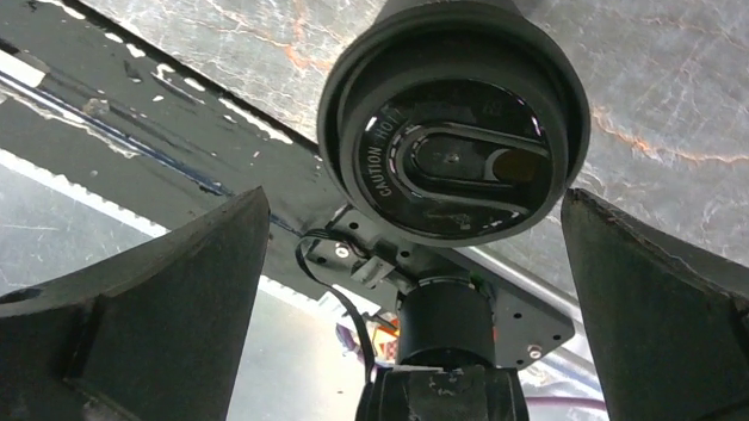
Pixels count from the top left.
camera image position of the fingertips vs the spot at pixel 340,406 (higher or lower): Higher.
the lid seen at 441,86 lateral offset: Right by 0.8cm.
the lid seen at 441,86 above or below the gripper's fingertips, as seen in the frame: Above.
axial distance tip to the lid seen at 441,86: 2.1cm.
